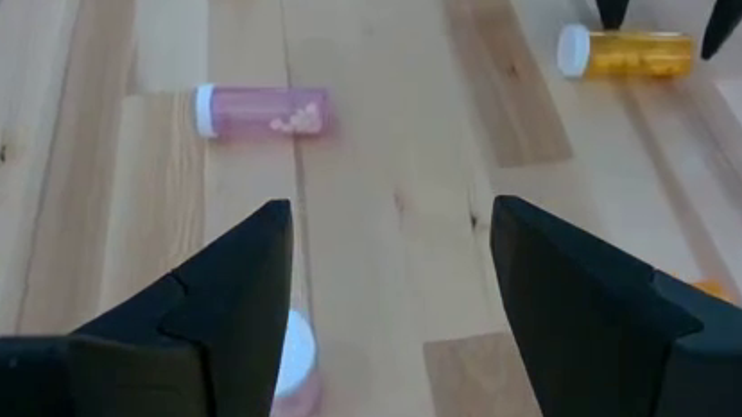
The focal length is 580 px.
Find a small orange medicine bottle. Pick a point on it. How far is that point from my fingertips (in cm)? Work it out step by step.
Where the fingertips would meet: at (391, 225), depth ≈ 11.0 cm
Small orange medicine bottle: at (595, 52), depth ≈ 29.8 cm
Ahead = object depth − fingertip depth = 29.8 − 11.0 = 18.8 cm
Right of the fingertips ≈ 12.3 cm
Down from the fingertips ≈ -5.6 cm
Straight-line distance = √(ahead² + right² + down²) = √(18.8² + 12.3² + (-5.6)²) = 23.2 cm
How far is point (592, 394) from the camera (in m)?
0.072
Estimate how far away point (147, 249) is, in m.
0.257
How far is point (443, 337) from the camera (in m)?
0.230
